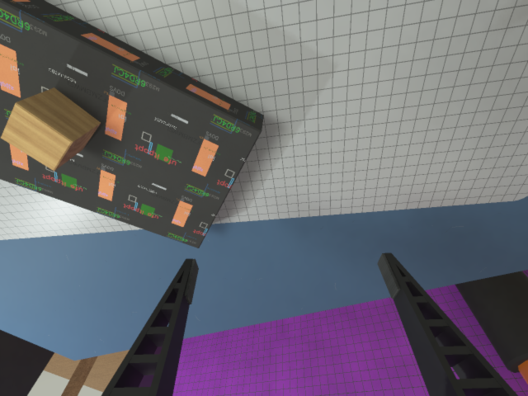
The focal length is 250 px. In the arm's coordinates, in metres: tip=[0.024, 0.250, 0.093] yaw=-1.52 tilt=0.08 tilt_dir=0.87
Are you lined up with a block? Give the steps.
Block: at (49, 128)
Where the gripper would land: (285, 173)
Offset right in the image ≈ -0.108 m
Offset up in the image ≈ 0.057 m
Image right, in the arm's axes = (cos(yaw), sin(yaw)) = (cos(-1.52), sin(-1.52)) = (0.051, -0.999)
Image up, in the arm's axes = (-sin(yaw), cos(yaw)) = (0.999, 0.051)
Move = offset right × image right + offset up × image up = -0.108 × (0.051, -0.999) + 0.057 × (0.999, 0.051) = (0.051, 0.111) m
New position = tip + move = (0.024, 0.250) + (0.051, 0.111) = (0.075, 0.361) m
Distance to move = √(0.051² + 0.111²) = 0.122 m
Lined up (within 0.02 m)? 0.122 ≥ 0.02, so no
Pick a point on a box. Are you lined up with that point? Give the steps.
Box: at (142, 134)
Where the gripper would land: (285, 173)
Offset right in the image ≈ -0.081 m
Offset up in the image ≈ 0.042 m
Image right, in the arm's axes = (cos(yaw), sin(yaw)) = (cos(-1.52), sin(-1.52)) = (0.051, -0.999)
Image up, in the arm's axes = (-sin(yaw), cos(yaw)) = (0.999, 0.051)
Move = offset right × image right + offset up × image up = -0.081 × (0.051, -0.999) + 0.042 × (0.999, 0.051) = (0.038, 0.083) m
New position = tip + move = (0.024, 0.250) + (0.038, 0.083) = (0.062, 0.333) m
Distance to move = √(0.038² + 0.083²) = 0.091 m
Lined up (within 0.02 m)? 0.091 ≥ 0.02, so no
